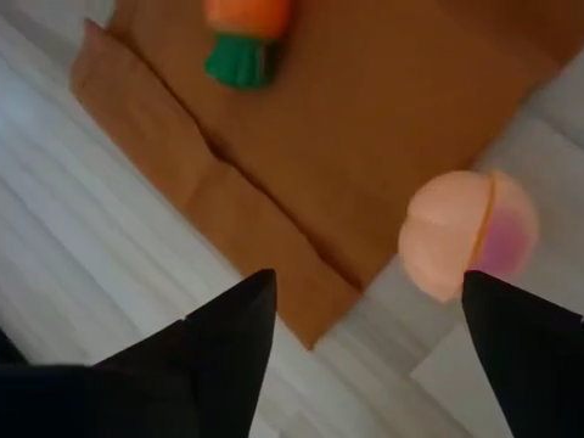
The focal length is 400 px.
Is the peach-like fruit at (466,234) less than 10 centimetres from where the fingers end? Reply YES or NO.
YES

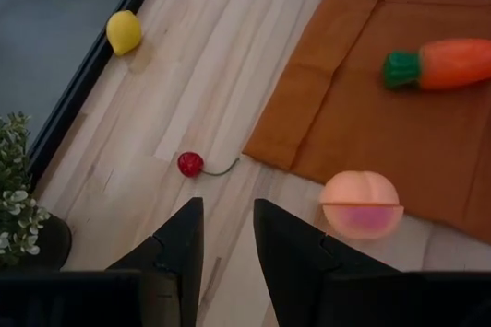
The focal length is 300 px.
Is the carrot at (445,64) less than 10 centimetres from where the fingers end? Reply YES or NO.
NO

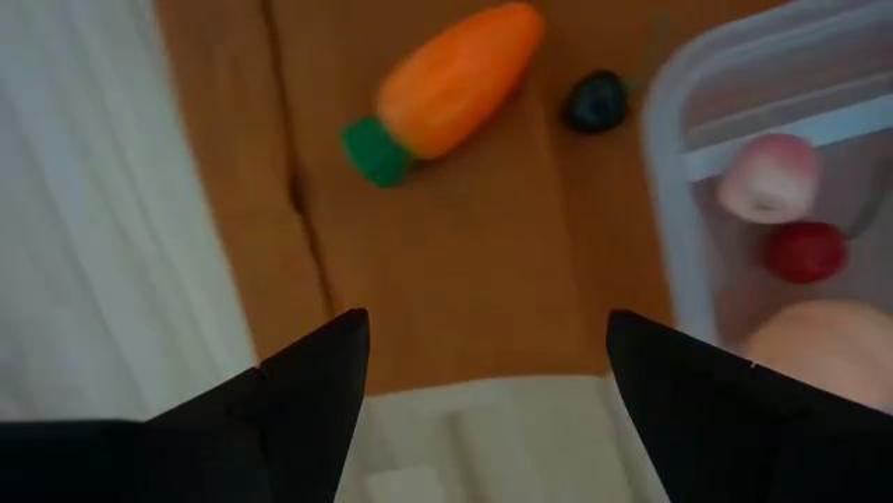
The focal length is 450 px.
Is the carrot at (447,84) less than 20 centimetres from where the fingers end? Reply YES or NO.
YES

